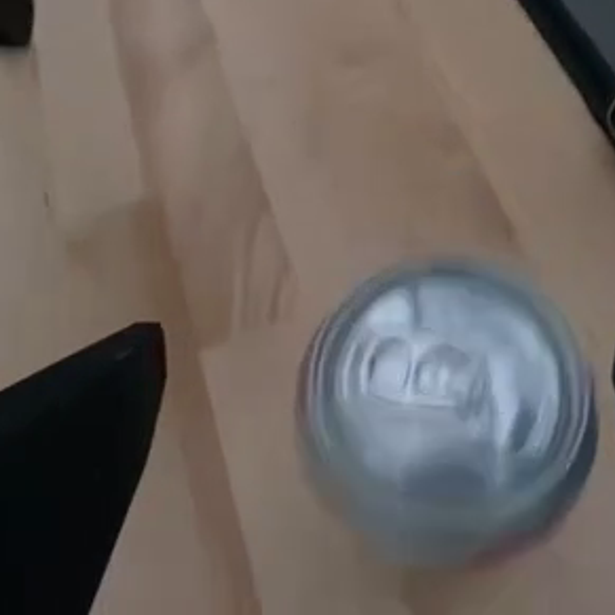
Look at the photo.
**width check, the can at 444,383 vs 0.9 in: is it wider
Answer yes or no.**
Yes.

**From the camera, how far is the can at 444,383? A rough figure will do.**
5 in.

